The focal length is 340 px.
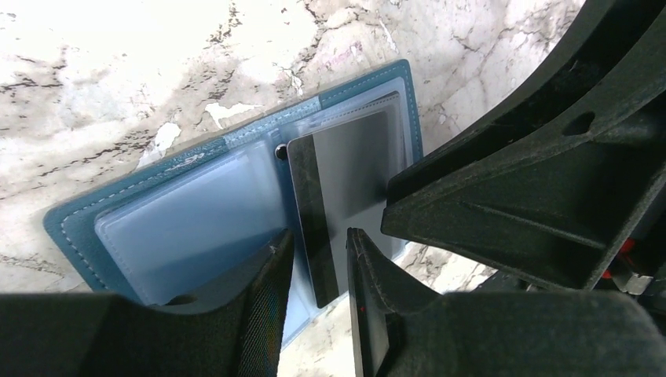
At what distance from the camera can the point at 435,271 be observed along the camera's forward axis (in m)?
0.24

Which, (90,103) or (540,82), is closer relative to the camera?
(90,103)

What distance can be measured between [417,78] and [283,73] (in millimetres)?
81

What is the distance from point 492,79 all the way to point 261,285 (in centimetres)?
21.0

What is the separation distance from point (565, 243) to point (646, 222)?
2.5 cm

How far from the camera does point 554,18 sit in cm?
25.7

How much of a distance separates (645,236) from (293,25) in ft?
0.49

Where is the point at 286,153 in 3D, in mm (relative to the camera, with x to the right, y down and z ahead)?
(-20, -16, 139)

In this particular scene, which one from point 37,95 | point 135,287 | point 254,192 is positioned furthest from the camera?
point 254,192

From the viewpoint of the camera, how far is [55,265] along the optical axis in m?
0.10

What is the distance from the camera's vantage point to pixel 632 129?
0.10m

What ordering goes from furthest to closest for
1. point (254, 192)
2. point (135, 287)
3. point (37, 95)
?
point (254, 192)
point (135, 287)
point (37, 95)

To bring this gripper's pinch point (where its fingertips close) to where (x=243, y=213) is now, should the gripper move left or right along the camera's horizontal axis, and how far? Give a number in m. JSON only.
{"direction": "left", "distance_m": 0.029}

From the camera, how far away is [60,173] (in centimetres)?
9.9

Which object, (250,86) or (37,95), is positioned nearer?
(37,95)

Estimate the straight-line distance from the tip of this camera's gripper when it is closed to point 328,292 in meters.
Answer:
0.04

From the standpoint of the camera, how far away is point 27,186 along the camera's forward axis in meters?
0.10

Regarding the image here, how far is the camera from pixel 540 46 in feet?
0.83

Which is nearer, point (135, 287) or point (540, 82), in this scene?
point (135, 287)

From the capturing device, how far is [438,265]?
9.50 inches

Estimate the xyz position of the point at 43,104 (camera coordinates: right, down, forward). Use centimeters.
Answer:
(-8.1, -2.4, 9.3)

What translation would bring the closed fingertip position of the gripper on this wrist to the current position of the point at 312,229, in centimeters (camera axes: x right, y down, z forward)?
(-0.3, -0.2, 0.5)

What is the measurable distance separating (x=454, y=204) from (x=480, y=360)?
110 mm

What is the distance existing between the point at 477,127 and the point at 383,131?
4.3 centimetres

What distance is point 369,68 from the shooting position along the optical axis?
16.0 centimetres

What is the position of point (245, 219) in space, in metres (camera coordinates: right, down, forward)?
(-0.036, 0.011, 0.135)

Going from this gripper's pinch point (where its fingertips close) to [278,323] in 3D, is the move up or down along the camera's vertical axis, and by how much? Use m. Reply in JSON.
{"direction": "down", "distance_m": 0.025}
